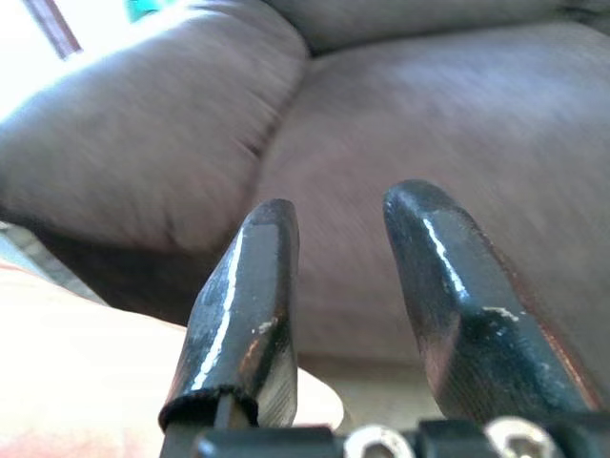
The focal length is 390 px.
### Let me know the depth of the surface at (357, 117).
Roughly 468 millimetres from the viewpoint.

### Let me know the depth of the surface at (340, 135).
Roughly 453 millimetres from the viewpoint.

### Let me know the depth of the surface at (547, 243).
Roughly 340 millimetres from the viewpoint.

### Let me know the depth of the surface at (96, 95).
Roughly 363 millimetres from the viewpoint.

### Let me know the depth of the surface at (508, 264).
Roughly 63 millimetres from the viewpoint.

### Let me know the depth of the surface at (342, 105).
Roughly 501 millimetres from the viewpoint.

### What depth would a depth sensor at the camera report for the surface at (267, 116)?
Its depth is about 491 millimetres.

